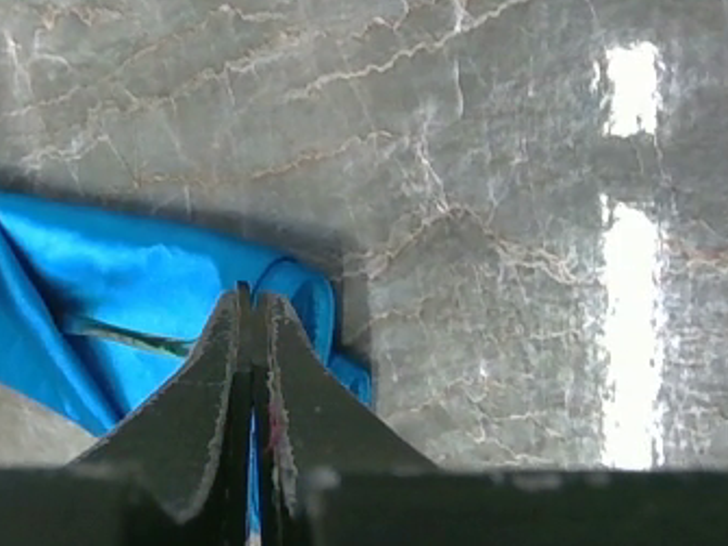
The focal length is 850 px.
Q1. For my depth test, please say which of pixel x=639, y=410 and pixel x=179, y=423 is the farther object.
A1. pixel x=639, y=410

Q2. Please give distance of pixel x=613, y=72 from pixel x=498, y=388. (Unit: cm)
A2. 8 cm

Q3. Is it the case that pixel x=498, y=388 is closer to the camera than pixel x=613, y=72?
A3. no

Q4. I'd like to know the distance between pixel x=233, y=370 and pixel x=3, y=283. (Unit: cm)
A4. 24 cm

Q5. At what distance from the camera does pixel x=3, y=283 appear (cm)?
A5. 31 cm

